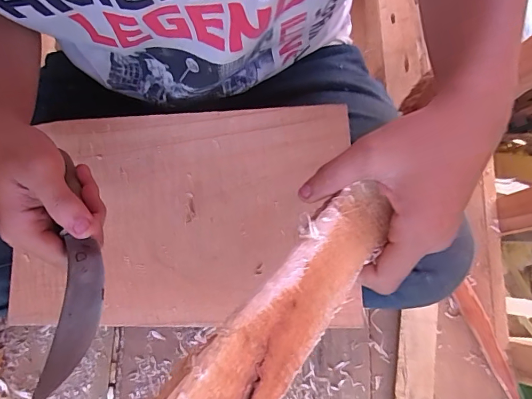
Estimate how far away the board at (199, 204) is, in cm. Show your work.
Edge pixels: (40, 128), (346, 117)
Physical size ≈ 29.3 cm
Size in pixels = sqrt((346 - 40)^2 + (128 - 117)^2) = 306 px
Focal length ≈ 430 px
Depth = focal length * physical size / size in pixels = 430 * 29.3 / 306 = 41.2 cm
